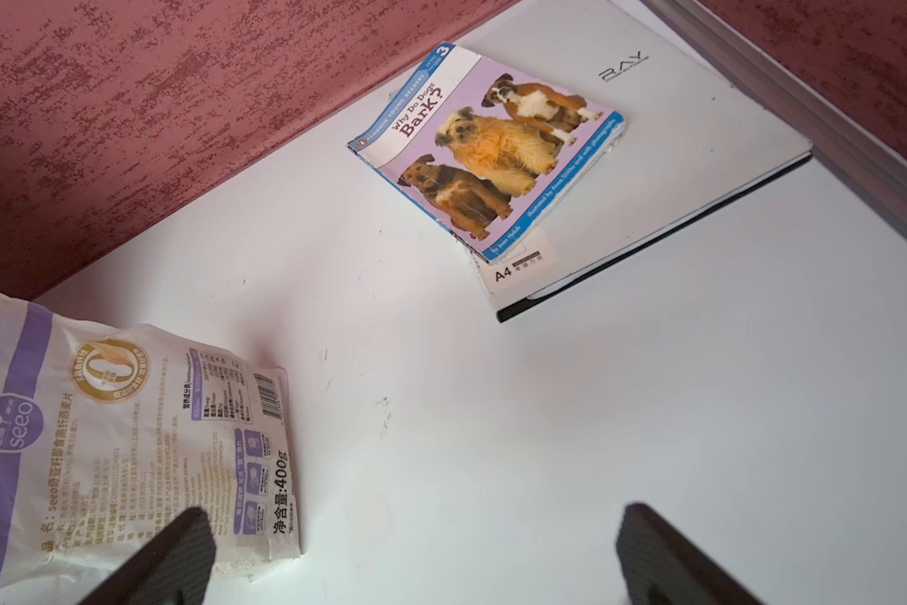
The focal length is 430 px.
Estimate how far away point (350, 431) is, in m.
0.349
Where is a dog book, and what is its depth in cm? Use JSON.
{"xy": [482, 140], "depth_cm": 39.0}
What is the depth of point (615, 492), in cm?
25.6
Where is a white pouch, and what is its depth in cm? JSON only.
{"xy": [101, 428], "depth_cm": 25.6}
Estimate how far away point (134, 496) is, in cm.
24.1
